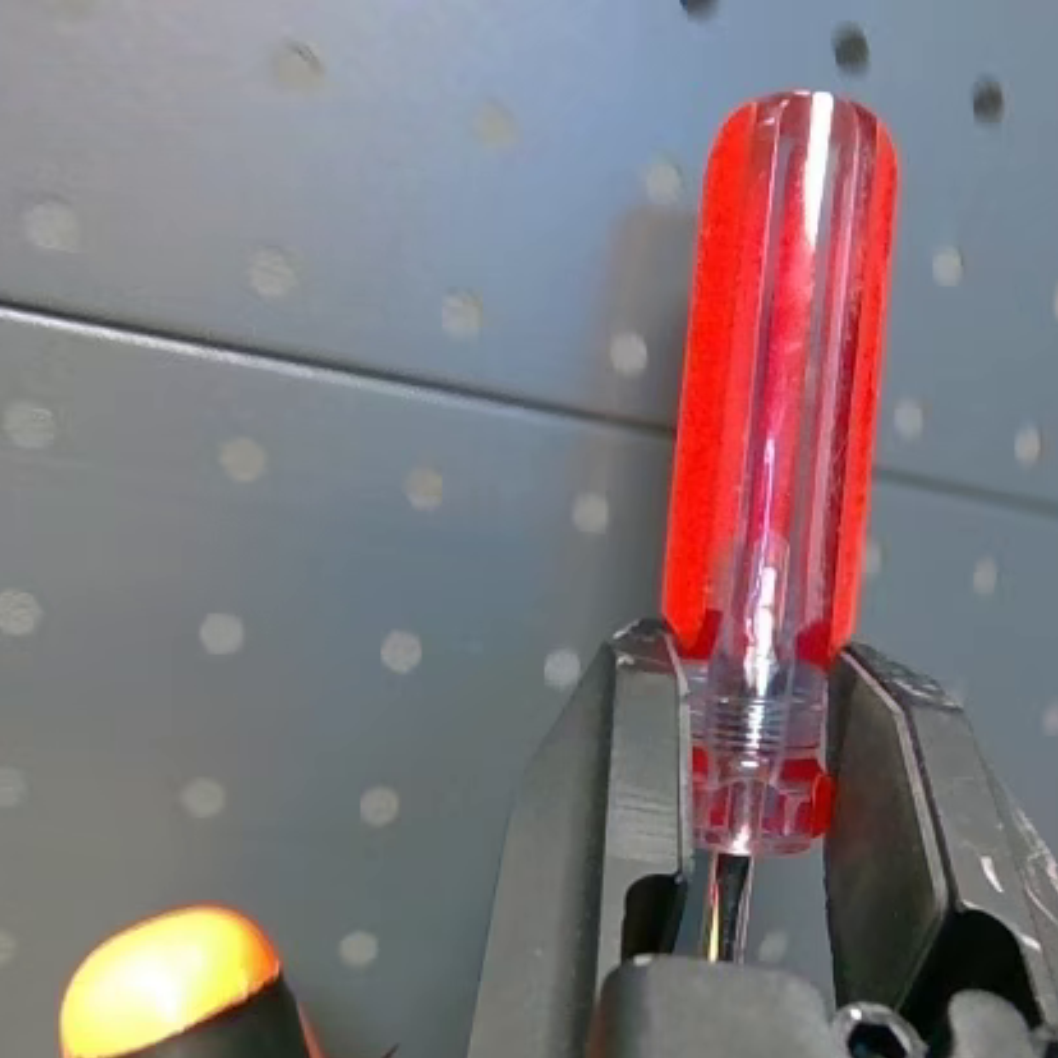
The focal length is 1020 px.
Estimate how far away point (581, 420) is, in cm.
14.4
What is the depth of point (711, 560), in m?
0.111
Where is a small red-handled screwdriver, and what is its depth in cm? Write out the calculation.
Location: (775, 435)
Edges: (669, 516), (865, 534)
Size in the image = √((865 - 669)² + (534 - 516)²) = 197 px
Actual size ≈ 2.2 cm
Depth = focal length · actual size / size in the image = 1020 · 2.2 / 197 = 11.4 cm
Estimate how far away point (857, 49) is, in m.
0.144
